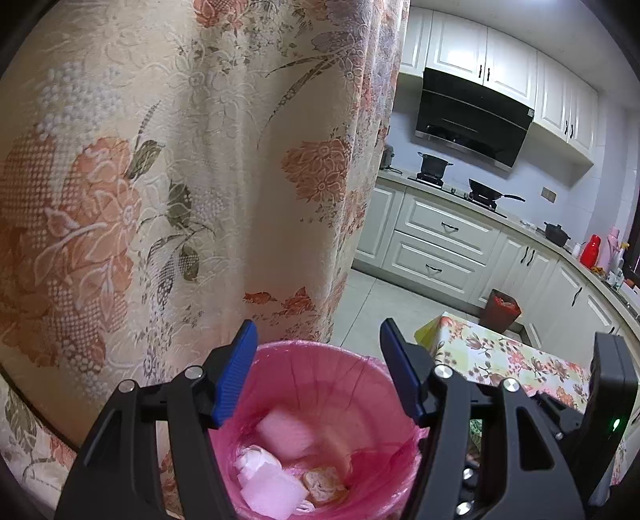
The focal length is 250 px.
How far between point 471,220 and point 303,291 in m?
1.560

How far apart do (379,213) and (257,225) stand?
1.561 metres

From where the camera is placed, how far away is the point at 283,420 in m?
0.329

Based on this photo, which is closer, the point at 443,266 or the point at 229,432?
the point at 229,432

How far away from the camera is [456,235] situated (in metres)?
1.484

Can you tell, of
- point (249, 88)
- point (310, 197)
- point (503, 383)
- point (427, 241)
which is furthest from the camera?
point (427, 241)

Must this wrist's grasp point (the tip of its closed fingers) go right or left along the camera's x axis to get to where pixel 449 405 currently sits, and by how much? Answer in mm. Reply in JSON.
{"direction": "right", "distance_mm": 40}

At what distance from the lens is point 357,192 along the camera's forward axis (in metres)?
0.430

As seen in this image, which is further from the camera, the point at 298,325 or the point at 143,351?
the point at 298,325

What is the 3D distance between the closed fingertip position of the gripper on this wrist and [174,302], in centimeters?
10.6

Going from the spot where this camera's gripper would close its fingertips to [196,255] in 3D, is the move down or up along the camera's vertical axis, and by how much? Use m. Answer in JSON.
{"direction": "up", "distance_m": 0.041}

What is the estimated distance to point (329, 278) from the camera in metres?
0.310

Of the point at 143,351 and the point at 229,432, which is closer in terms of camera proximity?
the point at 143,351

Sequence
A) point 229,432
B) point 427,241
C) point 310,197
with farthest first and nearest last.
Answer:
point 427,241
point 229,432
point 310,197

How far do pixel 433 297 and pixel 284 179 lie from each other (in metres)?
1.785

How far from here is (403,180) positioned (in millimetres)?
1511

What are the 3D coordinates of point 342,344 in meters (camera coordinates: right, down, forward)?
(0.123, 0.414, 1.218)

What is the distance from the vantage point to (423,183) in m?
1.538

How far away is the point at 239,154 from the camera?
16.2 centimetres

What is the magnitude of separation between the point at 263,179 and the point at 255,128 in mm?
46

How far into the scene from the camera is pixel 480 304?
5.099ft

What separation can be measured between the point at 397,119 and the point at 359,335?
1.780m

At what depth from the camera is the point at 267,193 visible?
20.5 cm

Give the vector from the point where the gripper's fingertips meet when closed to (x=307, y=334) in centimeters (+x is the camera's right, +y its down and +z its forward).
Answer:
(-1.5, 6.3, 20.1)

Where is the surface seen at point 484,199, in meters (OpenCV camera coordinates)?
(1.235, -0.477, 1.492)

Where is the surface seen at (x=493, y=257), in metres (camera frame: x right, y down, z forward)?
(1.223, -0.040, 1.410)

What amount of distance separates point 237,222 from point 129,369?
0.139 meters
